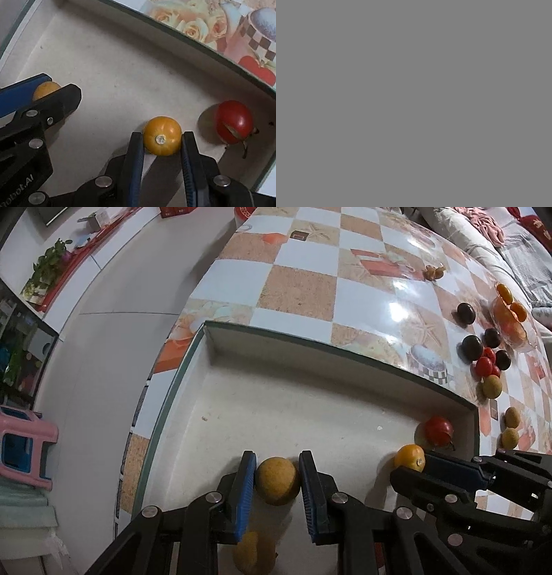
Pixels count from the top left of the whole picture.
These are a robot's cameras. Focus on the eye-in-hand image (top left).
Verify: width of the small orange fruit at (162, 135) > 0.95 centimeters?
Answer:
Yes
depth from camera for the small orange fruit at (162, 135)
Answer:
12 centimeters or so.
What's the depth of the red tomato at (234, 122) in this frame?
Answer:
11 centimeters.
